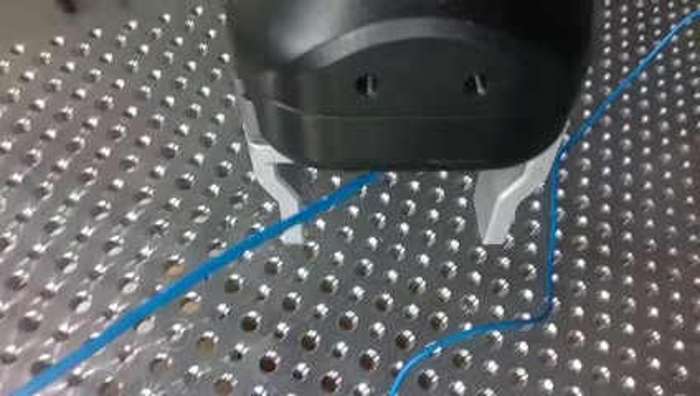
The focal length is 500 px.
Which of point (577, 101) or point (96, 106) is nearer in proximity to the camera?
point (96, 106)

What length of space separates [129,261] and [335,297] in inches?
3.76

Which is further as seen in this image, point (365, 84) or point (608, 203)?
point (608, 203)

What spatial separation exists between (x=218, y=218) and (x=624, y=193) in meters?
0.238

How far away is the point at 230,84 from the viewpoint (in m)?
0.286

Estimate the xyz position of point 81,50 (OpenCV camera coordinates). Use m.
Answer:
(-0.150, -0.090, 0.276)

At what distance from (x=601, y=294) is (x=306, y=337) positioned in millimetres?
159

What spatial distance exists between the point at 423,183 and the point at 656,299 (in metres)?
0.141

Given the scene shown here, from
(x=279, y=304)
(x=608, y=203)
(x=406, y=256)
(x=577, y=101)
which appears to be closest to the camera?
(x=279, y=304)

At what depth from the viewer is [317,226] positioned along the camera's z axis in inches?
10.05

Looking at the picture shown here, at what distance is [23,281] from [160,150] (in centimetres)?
8.6

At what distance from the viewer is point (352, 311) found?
0.780 ft

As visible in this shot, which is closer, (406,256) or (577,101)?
(406,256)

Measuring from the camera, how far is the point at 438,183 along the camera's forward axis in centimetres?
28.2

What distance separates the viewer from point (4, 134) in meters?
0.246

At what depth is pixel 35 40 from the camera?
274 millimetres

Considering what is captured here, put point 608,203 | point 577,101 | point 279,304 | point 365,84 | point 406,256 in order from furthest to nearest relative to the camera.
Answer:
point 577,101, point 608,203, point 406,256, point 279,304, point 365,84

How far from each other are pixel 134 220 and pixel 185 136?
5.4cm

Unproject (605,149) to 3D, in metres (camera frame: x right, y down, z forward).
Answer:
(0.158, -0.041, 0.320)

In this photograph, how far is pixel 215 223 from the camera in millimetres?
245

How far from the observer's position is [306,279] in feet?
0.790

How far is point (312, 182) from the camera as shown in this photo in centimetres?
26.7

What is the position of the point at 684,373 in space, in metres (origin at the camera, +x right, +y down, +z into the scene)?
(0.168, 0.082, 0.257)
